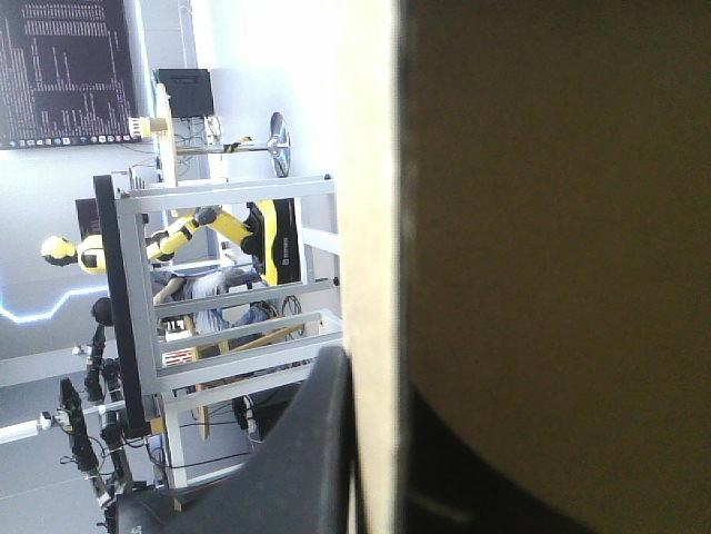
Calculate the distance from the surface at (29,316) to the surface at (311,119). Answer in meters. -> 3.59 m.
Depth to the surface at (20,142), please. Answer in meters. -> 5.41 m.
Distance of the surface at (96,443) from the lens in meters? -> 2.01 m.
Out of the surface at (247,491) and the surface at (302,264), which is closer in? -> The surface at (247,491).
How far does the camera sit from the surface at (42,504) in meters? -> 3.40 m.
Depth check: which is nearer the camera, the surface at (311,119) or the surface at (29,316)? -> The surface at (311,119).
